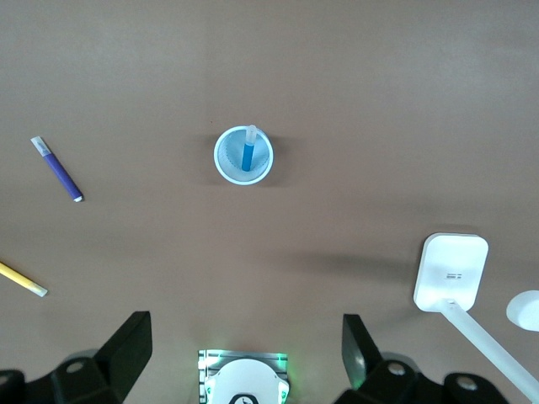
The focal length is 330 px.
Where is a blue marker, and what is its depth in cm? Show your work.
Pixel: (38, 142)
Opposite edges: (35, 137), (80, 201)
Size in the image = √((80 - 35)² + (201 - 137)²) = 78 px
Real size ≈ 13.7 cm
Depth = focal length · real size / size in the image = 330 · 13.7 / 78 = 58.0 cm
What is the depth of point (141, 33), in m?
0.54
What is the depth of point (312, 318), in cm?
69.0
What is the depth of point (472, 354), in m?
0.71
